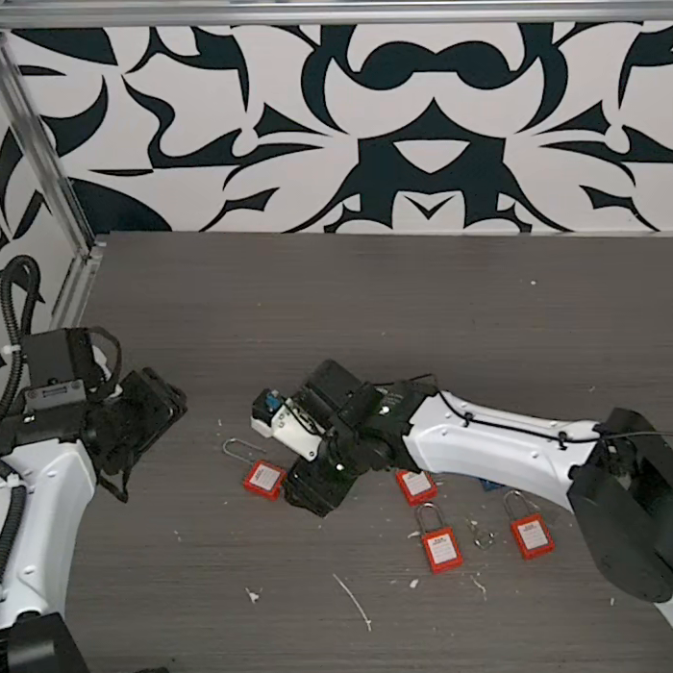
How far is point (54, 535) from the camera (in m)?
0.503
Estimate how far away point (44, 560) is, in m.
0.478
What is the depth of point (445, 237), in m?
1.263
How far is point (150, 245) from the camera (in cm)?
125.7
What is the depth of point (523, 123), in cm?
113.6
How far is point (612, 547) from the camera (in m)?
0.551
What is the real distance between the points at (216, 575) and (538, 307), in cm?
63.2
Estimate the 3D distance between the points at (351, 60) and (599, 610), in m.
0.799
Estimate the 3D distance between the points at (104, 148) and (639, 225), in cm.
90.4
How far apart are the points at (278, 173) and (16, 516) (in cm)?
77.8
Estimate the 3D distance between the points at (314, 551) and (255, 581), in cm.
7.8
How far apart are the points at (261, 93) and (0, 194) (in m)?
0.402
